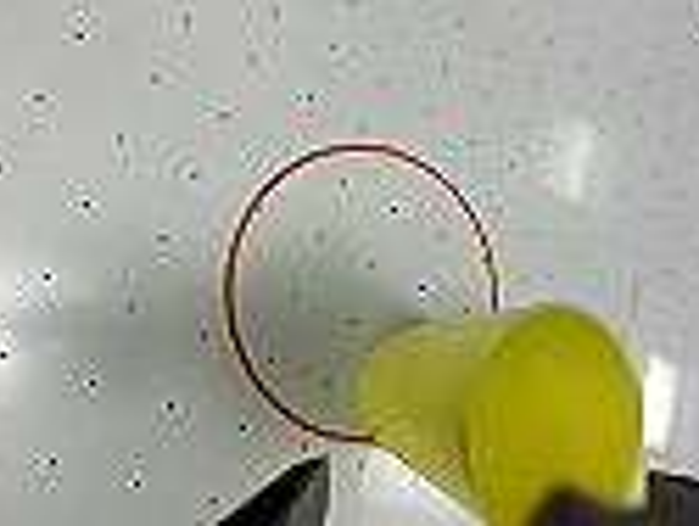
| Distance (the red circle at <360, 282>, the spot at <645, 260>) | 18.5 centimetres |
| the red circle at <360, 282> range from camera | 21.3 centimetres |
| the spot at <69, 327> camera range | 17.3 centimetres |
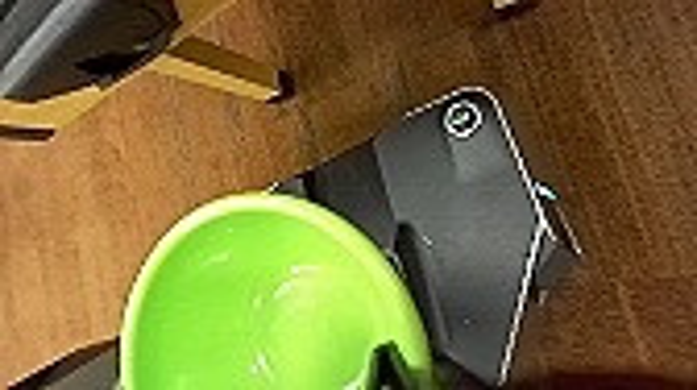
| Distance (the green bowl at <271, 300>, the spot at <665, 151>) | 82.9 centimetres |
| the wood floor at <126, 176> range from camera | 170.6 centimetres |
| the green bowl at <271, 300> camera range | 16.9 centimetres |
